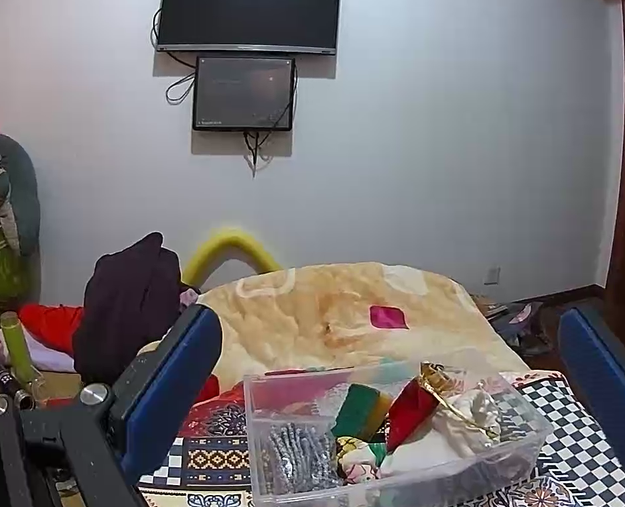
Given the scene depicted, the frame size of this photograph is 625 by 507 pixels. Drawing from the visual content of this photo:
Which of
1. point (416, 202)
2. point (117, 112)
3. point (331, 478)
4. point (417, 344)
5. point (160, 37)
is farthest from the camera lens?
point (416, 202)

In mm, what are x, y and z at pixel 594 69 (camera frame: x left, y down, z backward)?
(-1598, -1036, -1756)

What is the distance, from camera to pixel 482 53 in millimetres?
1642

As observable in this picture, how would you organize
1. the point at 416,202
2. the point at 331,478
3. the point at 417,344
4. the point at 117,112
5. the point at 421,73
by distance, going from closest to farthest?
the point at 331,478 < the point at 417,344 < the point at 117,112 < the point at 421,73 < the point at 416,202

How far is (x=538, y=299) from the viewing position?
2096 mm

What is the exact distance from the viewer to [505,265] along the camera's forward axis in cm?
199.0

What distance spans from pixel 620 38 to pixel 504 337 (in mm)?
1931

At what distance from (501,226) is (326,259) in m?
0.917

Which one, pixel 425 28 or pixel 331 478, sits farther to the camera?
pixel 425 28

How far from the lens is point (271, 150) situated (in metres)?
1.639

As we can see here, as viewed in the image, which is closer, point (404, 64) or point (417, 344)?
point (417, 344)

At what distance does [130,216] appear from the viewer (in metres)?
1.623

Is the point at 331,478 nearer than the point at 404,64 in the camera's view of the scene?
Yes

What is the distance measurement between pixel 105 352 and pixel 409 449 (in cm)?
74.8

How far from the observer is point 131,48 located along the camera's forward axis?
1.425m

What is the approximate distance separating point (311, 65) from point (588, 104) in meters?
1.598

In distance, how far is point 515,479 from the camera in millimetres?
316

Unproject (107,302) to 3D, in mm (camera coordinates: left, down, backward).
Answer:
(502, 133, -903)

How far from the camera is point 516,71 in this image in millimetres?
1691

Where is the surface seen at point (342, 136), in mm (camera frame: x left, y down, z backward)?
(-118, -491, -1663)

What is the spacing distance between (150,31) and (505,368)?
1700mm

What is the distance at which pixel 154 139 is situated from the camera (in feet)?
5.091

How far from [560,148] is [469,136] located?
2.007 feet
